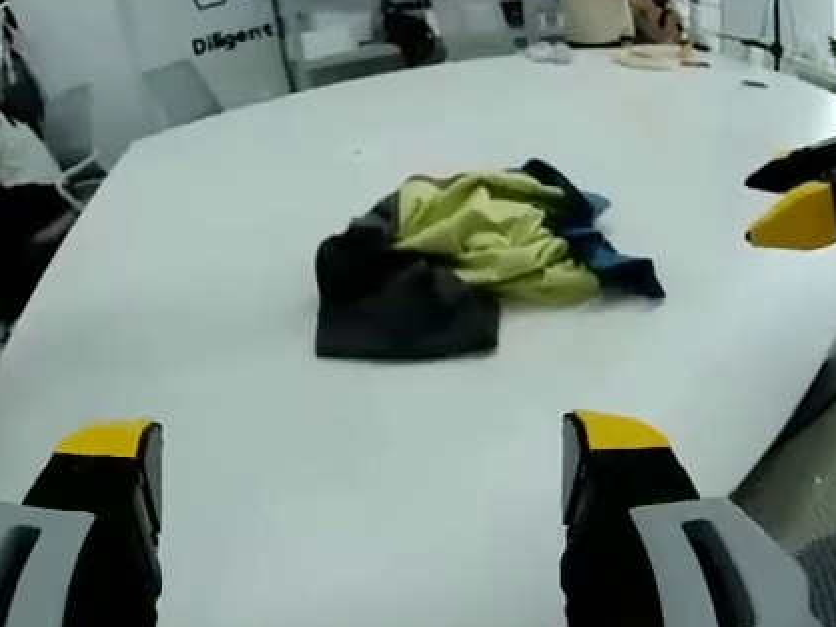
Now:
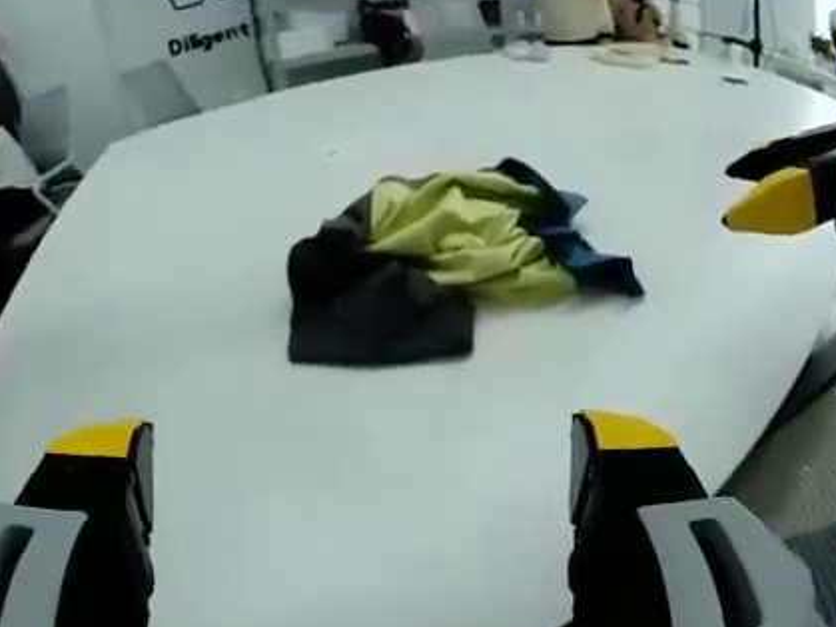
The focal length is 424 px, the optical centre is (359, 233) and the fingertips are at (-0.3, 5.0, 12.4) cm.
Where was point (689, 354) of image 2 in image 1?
[708, 356]
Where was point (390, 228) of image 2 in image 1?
[417, 226]
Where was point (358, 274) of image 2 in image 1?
[385, 271]
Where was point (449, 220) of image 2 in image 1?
[476, 219]
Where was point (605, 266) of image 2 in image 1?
[627, 267]
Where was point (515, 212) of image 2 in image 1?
[540, 212]
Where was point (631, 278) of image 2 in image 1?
[652, 279]
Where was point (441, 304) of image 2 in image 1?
[467, 302]
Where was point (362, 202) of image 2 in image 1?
[389, 200]
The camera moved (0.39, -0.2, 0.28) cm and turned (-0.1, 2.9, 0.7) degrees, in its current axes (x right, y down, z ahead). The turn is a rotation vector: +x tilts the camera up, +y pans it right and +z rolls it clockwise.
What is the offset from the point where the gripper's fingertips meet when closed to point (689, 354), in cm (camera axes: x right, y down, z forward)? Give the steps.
In image 1: (708, 356)
Lens distortion: too large to triangulate
Depth: about 21.4 cm
Right of the camera: about 22.4 cm
Down from the camera: about 8.2 cm
From the fingertips = (right, down, depth) - fingertips = (22.4, 8.2, 21.4) - (-0.3, 5.0, 12.4) = (22.7, 3.2, 9.0) cm
Between the fingers? no
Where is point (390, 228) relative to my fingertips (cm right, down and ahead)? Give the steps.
In image 1: (417, 226)
Lens distortion: small
With the camera's turn undone = (417, 226) rotated by (0.1, -2.9, -0.7) degrees = (395, 225)
Parallax in x = 395 - 390 = 5 px, too small to triangulate
Depth: about 32.2 cm
Right of the camera = (x - centre x) * depth / focal length = (390 - 359) * 32.2 / 424 = 2.4 cm
Down from the camera = (y - centre y) * depth / focal length = (228 - 233) * 32.2 / 424 = -0.4 cm
From the fingertips = (right, down, depth) - fingertips = (2.4, -0.4, 32.2) - (-0.3, 5.0, 12.4) = (2.7, -5.4, 19.8) cm
Between the fingers? no
